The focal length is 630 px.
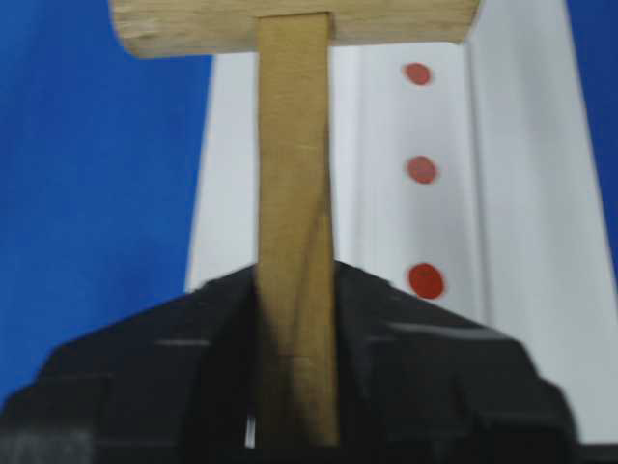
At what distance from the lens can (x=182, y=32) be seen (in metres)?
0.147

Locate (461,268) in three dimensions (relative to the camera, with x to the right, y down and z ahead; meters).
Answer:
(0.076, 0.013, 0.308)

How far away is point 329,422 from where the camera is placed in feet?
0.415

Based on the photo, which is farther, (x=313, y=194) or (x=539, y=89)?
(x=539, y=89)

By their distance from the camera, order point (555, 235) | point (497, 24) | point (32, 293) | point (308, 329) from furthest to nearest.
point (497, 24)
point (555, 235)
point (32, 293)
point (308, 329)

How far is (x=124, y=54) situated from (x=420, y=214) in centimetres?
18.3

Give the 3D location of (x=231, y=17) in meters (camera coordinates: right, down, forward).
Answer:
(-0.017, -0.051, 0.143)

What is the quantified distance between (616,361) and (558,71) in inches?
7.17

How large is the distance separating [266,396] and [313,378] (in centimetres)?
1.0

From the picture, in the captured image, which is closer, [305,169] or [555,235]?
[305,169]

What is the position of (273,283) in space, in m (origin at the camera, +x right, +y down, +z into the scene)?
(-0.007, 0.009, 0.131)

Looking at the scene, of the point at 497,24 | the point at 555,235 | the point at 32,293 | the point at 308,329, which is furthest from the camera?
the point at 497,24

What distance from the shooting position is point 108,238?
301mm

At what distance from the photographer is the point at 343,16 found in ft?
0.467

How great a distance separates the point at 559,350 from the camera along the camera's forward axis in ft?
1.015

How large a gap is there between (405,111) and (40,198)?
192 mm

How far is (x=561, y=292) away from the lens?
0.323 m

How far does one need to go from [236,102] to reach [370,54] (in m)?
0.082

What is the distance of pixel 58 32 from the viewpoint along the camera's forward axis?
34.4cm

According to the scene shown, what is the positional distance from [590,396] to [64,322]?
24.9 cm

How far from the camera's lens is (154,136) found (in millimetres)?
327

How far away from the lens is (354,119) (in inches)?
13.58

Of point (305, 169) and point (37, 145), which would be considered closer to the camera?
point (305, 169)
